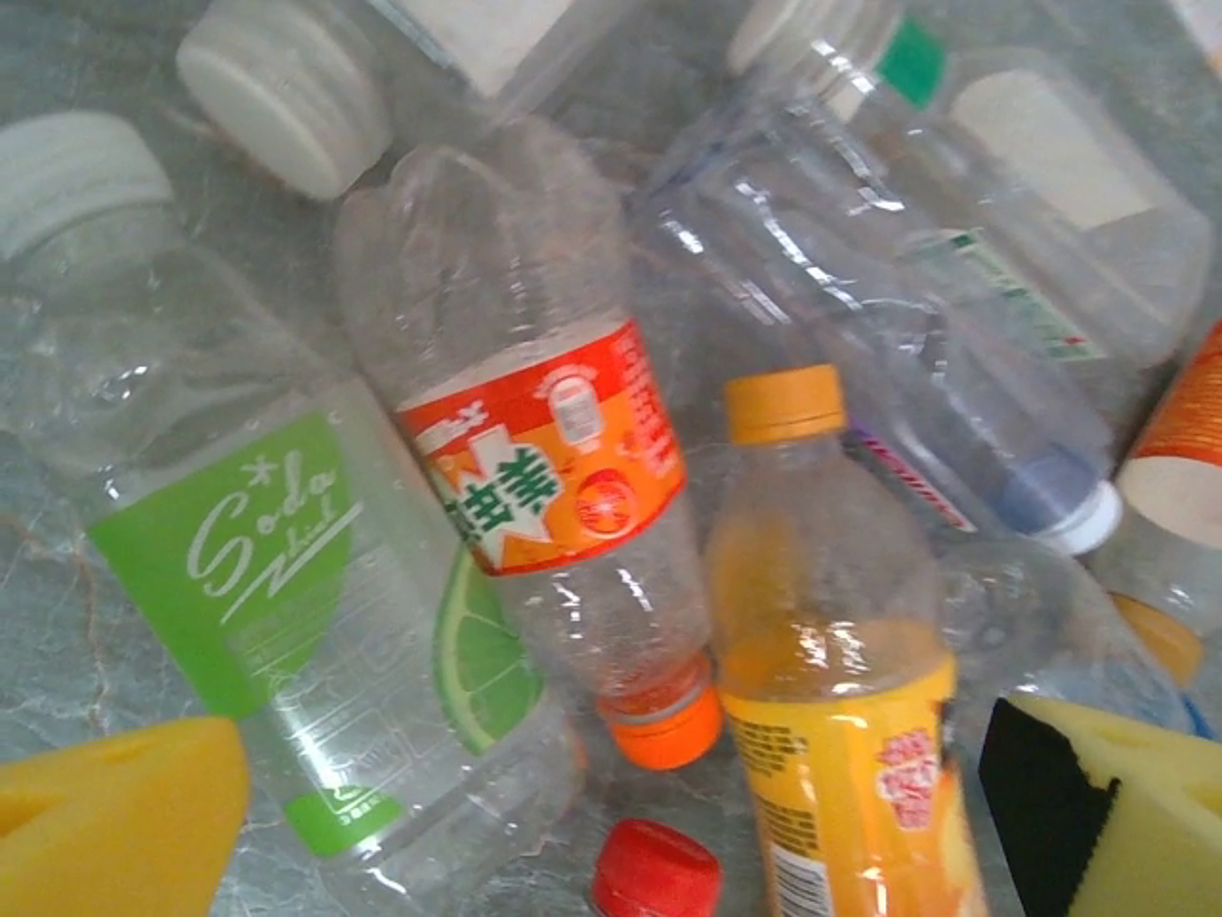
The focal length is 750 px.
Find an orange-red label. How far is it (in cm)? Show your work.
Position in the image: (554, 459)
Opposite edges: (518, 371), (590, 556)
Size in the image = √((590 - 518)² + (556 - 371)²) = 199 px
Real size ≈ 4.1 cm
Distance from the camera = focal length · real size / size in the image = 750 · 4.1 / 199 = 15.5 cm
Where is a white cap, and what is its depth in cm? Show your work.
Position in the image: (73, 167)
Opposite edges: (48, 115), (84, 216)
Size in the image = √((84 - 48)² + (216 - 115)²) = 107 px
Real size ≈ 1.8 cm
Distance from the camera = focal length · real size / size in the image = 750 · 1.8 / 107 = 12.6 cm
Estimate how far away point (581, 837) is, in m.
0.21
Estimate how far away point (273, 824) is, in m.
0.18
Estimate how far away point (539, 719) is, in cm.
15.1
